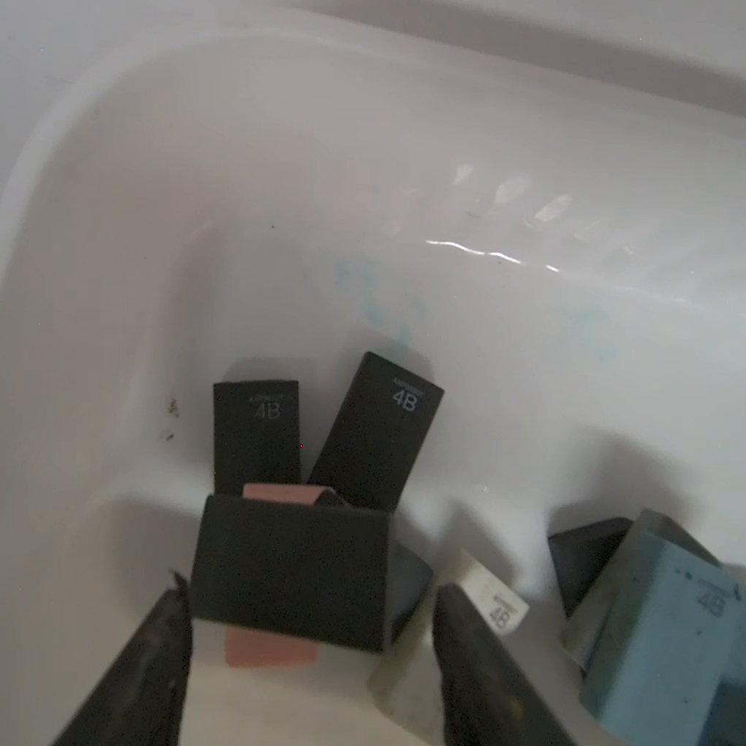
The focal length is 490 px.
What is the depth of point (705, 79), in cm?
17.1
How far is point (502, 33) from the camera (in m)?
0.170
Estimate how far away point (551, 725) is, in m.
0.063
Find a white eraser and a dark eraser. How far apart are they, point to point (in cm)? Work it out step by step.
White eraser: at (404, 682), depth ≈ 13.1 cm
Dark eraser: at (390, 406), depth ≈ 14.2 cm
Difference in the image plane ≈ 6.8 cm
Depth difference = 14.2 − 13.1 = 1.1 cm
Straight-line distance = √(difference in the image plane² + depth difference²) = √(6.8² + 1.1²) = 6.9 cm
